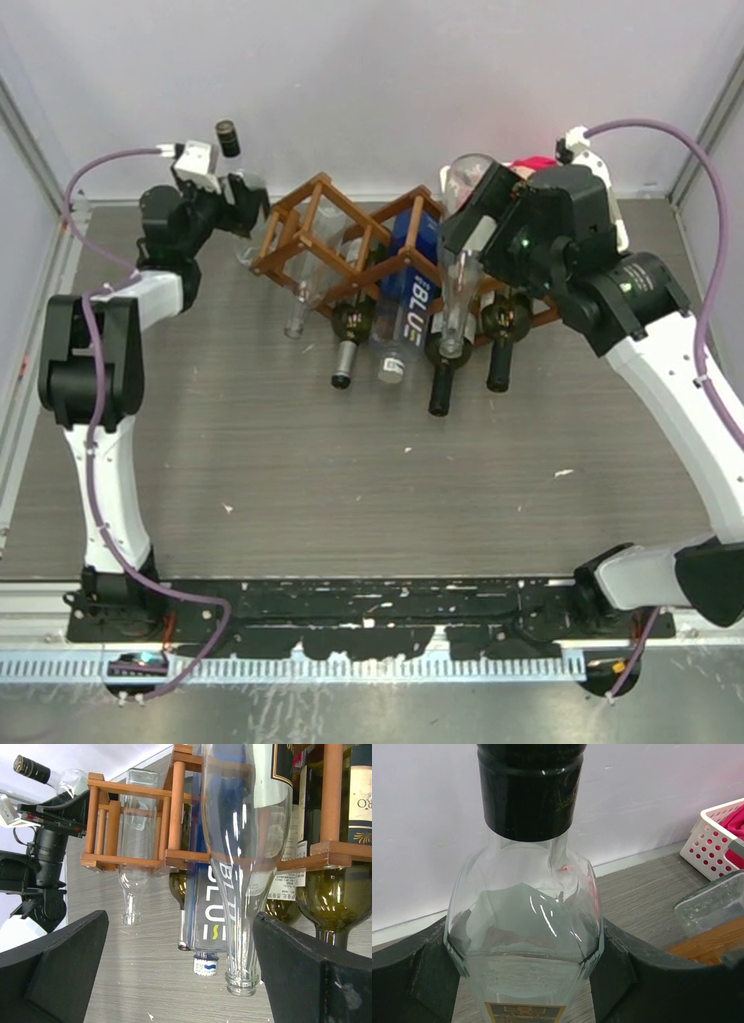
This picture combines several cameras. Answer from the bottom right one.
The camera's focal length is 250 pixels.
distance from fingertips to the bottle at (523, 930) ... 6 cm.
